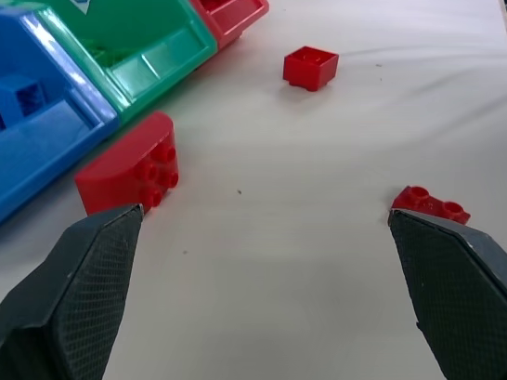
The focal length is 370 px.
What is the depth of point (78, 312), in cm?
6.3
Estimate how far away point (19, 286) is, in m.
0.063
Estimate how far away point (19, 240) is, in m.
0.174
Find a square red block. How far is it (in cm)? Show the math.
Location: (310, 67)
Endpoints: (284, 62), (334, 75)
Apparent span = √((334 − 284)² + (75 − 62)²) = 52 px
True span ≈ 4.0 cm
Distance = focal length × true span / apparent span = 370 × 4.0 / 52 = 28.5 cm
